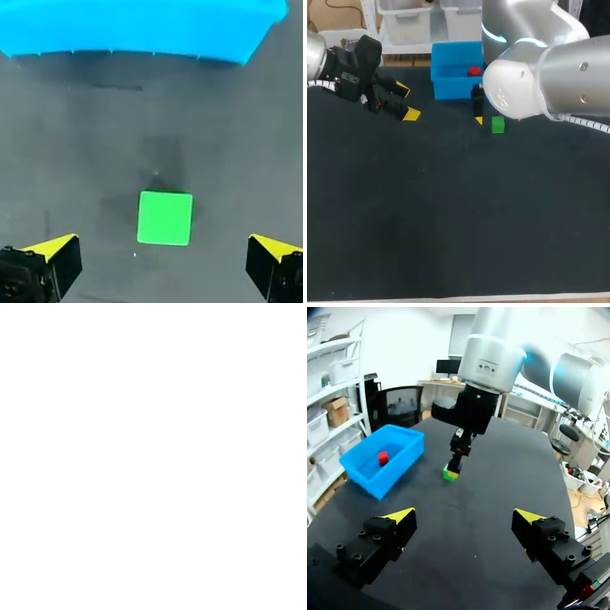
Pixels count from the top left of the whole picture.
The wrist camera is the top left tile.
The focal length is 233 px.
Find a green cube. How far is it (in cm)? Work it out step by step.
Position in the image: (163, 219)
Edge pixels: (137, 216), (191, 220)
Apparent size = sqrt((191 - 137)^2 + (220 - 216)^2) = 54 px
Actual size ≈ 2.9 cm
Depth = focal length * actual size / apparent size = 233 * 2.9 / 54 = 12.5 cm
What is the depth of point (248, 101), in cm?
16.3
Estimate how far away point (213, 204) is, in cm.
15.2
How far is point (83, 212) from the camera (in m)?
0.148
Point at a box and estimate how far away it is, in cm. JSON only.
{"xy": [124, 10], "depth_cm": 11.5}
